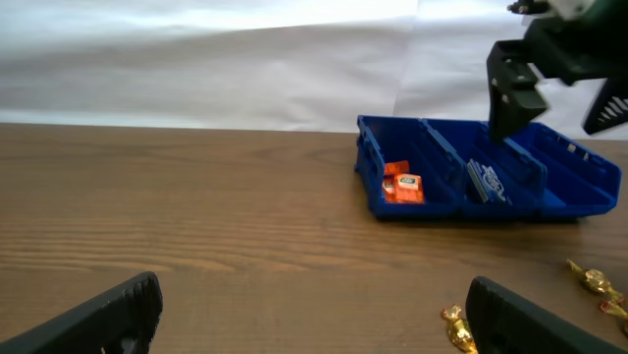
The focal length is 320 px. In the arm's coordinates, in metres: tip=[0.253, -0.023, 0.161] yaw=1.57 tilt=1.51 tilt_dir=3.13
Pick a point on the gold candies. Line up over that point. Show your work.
Gold candies: pixel (456, 329)
Spot straight below the gripper: below the picture
Offset right in the picture ≈ 0.134 m
Offset up in the picture ≈ 0.113 m
Picture right, in the arm's axes = (cos(yaw), sin(yaw)) = (cos(1.57), sin(1.57)) = (0.001, 1.000)
Picture up, in the arm's axes = (-sin(yaw), cos(yaw)) = (-1.000, 0.001)
Move = offset right × picture right + offset up × picture up = 0.134 × (0.001, 1.000) + 0.113 × (-1.000, 0.001) = (-0.113, 0.134) m
New position = tip + move = (0.253, -0.023) + (-0.113, 0.134) = (0.140, 0.111) m
Length of the move = √((-0.113)² + 0.134²) = 0.175 m
Already lined up (within 0.02 m)? 0.175 ≥ 0.02, so no
